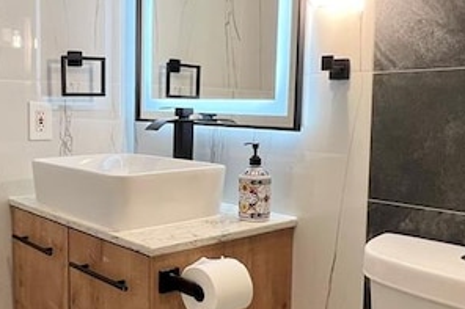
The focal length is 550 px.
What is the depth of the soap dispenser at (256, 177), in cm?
149.2
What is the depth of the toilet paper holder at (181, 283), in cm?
125.7
